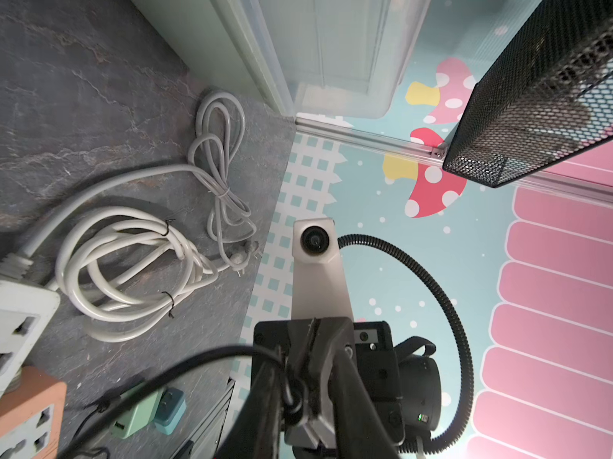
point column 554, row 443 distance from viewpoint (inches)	24.6
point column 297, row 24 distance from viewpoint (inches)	7.2
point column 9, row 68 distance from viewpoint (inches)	5.6
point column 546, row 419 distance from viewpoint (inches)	24.9
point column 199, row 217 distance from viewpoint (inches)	14.3
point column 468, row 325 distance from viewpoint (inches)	26.7
